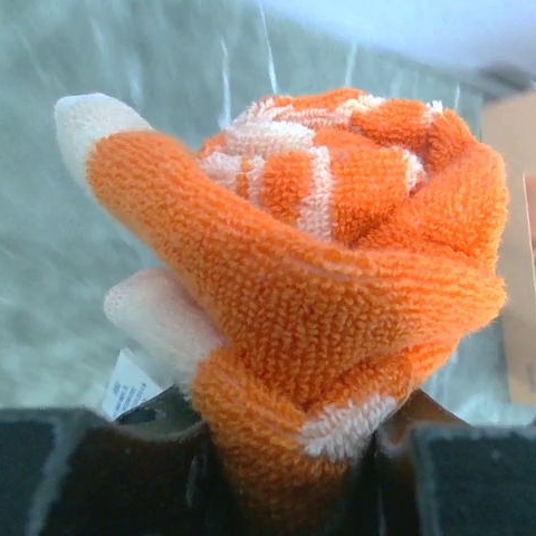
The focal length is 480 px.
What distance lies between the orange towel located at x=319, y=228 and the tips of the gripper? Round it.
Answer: 0.07 m
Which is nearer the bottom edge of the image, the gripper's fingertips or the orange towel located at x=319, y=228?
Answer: the gripper's fingertips
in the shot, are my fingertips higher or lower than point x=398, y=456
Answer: higher
